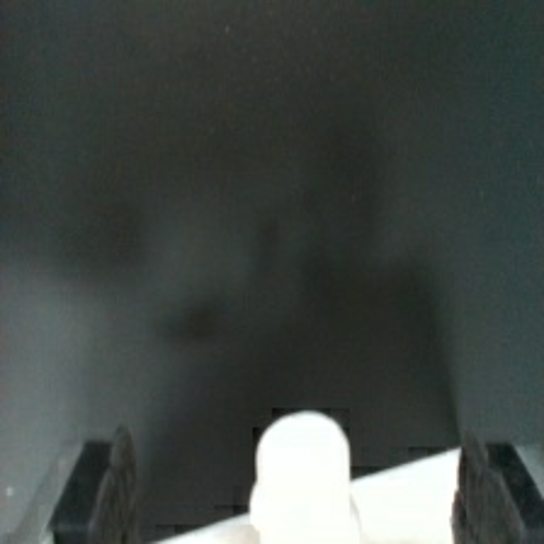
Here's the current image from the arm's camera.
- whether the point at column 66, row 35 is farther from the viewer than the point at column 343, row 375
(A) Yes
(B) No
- B
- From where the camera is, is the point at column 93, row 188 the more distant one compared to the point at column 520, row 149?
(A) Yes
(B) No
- B
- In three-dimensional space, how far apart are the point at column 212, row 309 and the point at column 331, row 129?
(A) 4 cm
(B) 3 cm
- A
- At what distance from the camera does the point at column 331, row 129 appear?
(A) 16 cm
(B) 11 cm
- B
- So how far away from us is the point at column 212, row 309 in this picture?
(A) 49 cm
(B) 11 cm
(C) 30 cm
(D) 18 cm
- B
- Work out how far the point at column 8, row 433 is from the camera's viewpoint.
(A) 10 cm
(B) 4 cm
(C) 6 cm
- A
